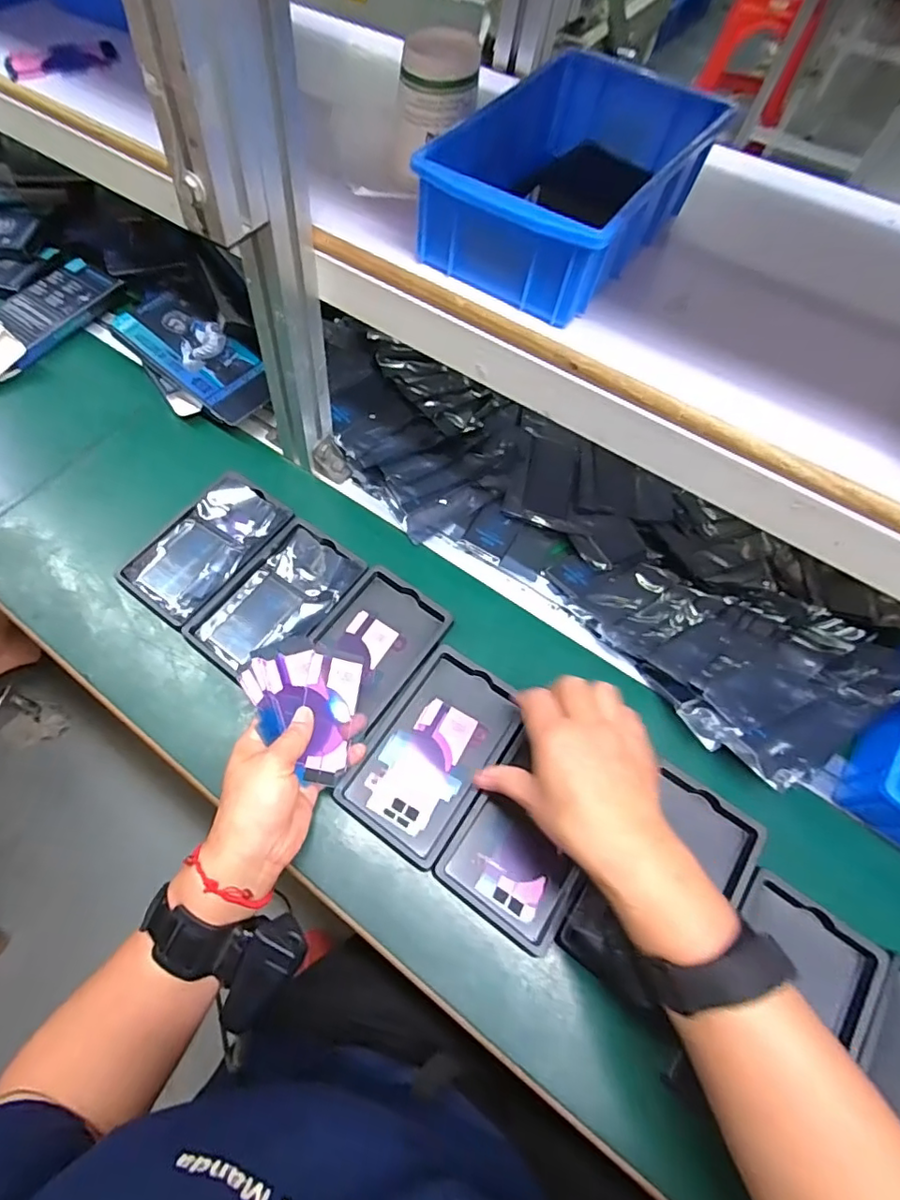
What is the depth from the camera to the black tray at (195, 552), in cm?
54.6
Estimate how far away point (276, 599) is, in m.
0.514
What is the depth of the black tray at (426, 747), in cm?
46.2
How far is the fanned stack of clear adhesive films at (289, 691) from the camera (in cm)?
43.2
